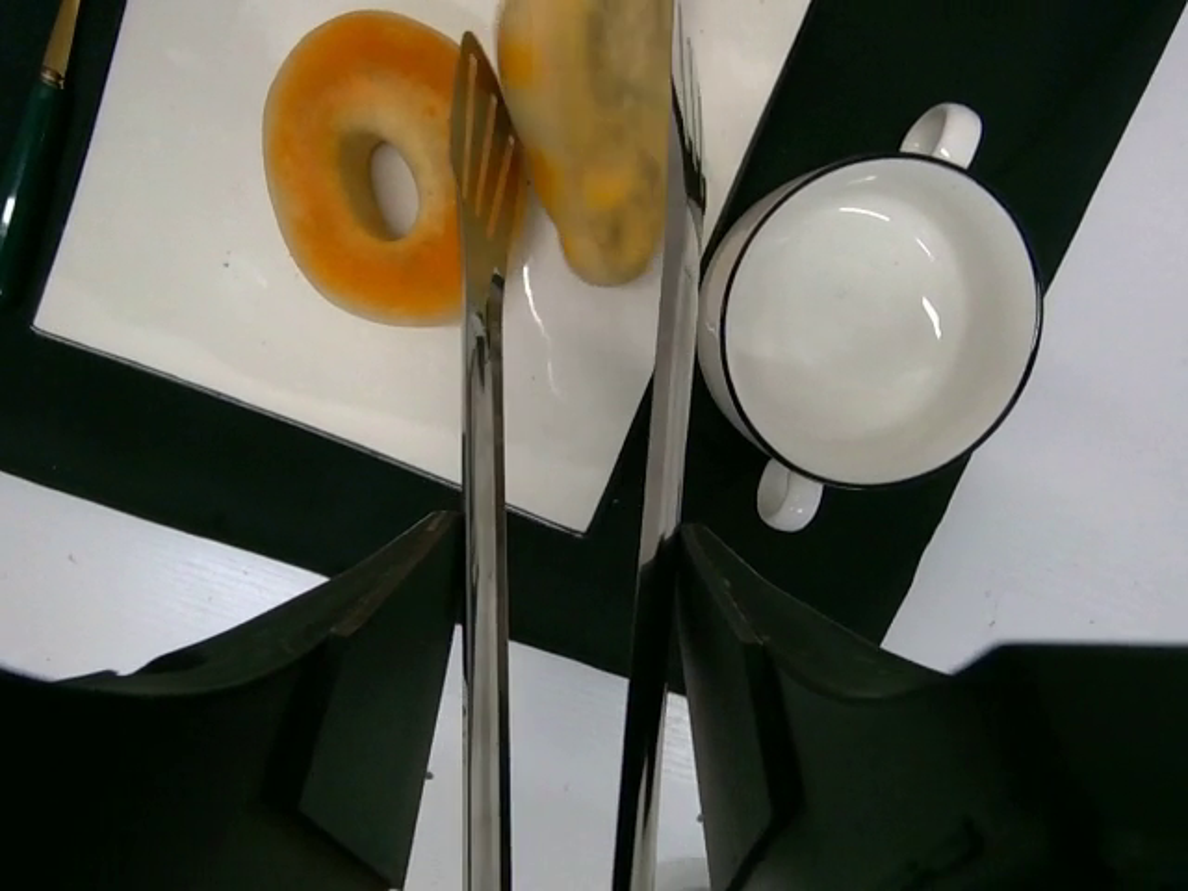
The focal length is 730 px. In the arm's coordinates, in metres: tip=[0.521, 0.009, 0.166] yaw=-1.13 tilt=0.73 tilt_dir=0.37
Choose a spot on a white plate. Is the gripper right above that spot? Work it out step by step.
White plate: at (175, 279)
Spot straight below the gripper: (557, 444)
Offset right in the picture ≈ -0.137 m
Offset up in the picture ≈ 0.059 m
Picture right, in the arm's axes = (cos(yaw), sin(yaw)) = (cos(-1.13), sin(-1.13)) = (0.427, -0.904)
Picture up, in the arm's axes = (-sin(yaw), cos(yaw)) = (0.904, 0.427)
Move = offset right × picture right + offset up × picture up = -0.137 × (0.427, -0.904) + 0.059 × (0.904, 0.427) = (-0.005, 0.149) m
New position = tip + move = (0.521, 0.009) + (-0.005, 0.149) = (0.516, 0.158) m
Length of the move = √((-0.005)² + 0.149²) = 0.149 m
Lined up (within 0.02 m)? 0.149 ≥ 0.02, so no
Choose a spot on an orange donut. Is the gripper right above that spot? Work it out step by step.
Orange donut: at (364, 82)
Spot straight below the gripper: (557, 444)
Offset right in the picture ≈ -0.059 m
Offset up in the picture ≈ 0.115 m
Picture right, in the arm's axes = (cos(yaw), sin(yaw)) = (cos(-1.13), sin(-1.13)) = (0.427, -0.904)
Picture up, in the arm's axes = (-sin(yaw), cos(yaw)) = (0.904, 0.427)
Move = offset right × picture right + offset up × picture up = -0.059 × (0.427, -0.904) + 0.115 × (0.904, 0.427) = (0.079, 0.102) m
New position = tip + move = (0.521, 0.009) + (0.079, 0.102) = (0.600, 0.111) m
Length of the move = √(0.079² + 0.102²) = 0.129 m
Lined up (within 0.02 m)? 0.129 ≥ 0.02, so no
